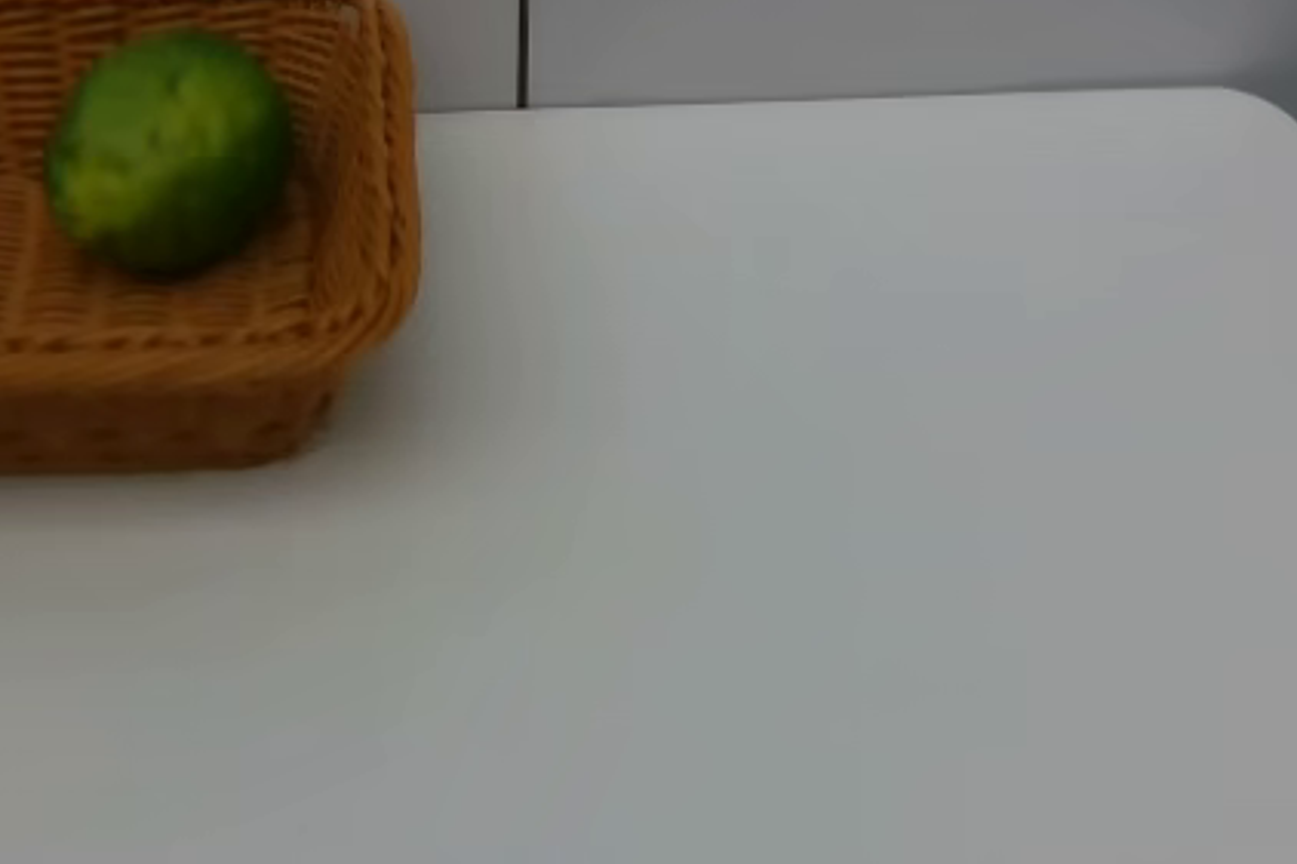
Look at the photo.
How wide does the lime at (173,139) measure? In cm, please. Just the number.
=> 6.9
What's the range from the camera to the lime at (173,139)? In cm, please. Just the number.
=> 55.9
